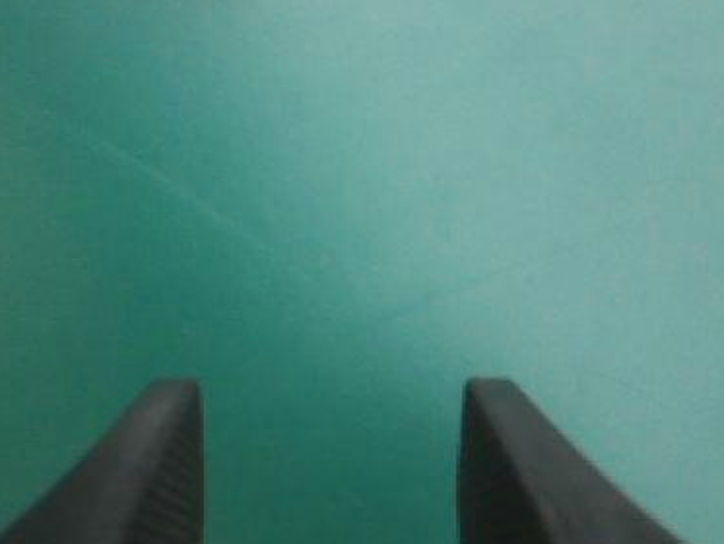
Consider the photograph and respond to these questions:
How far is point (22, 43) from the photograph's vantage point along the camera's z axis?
1.024 feet

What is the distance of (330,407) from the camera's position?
284 millimetres

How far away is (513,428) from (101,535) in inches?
1.72

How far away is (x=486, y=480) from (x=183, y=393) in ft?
0.116

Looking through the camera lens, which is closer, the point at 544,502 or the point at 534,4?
the point at 544,502

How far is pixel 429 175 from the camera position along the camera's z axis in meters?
0.292

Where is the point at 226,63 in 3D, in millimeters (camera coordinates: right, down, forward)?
(-44, -67, 304)

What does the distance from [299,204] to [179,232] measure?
3.8 cm

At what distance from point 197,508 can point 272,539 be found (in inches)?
6.69

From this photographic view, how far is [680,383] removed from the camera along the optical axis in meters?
0.275

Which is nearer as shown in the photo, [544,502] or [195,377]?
[544,502]

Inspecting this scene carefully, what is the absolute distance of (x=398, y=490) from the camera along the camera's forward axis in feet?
0.914

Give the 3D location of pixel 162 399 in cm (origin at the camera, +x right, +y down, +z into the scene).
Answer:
(-2.3, 1.4, 10.9)

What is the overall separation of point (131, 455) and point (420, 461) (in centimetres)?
19.1

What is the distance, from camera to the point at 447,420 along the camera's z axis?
28.0cm

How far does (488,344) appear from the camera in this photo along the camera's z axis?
28.2 cm

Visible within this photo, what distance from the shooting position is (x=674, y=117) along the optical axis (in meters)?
0.287

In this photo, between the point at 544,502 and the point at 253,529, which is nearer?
the point at 544,502

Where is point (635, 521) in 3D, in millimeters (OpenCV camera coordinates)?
(24, 22, 87)

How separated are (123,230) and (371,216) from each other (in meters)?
0.078

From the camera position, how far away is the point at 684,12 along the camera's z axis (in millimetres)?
292
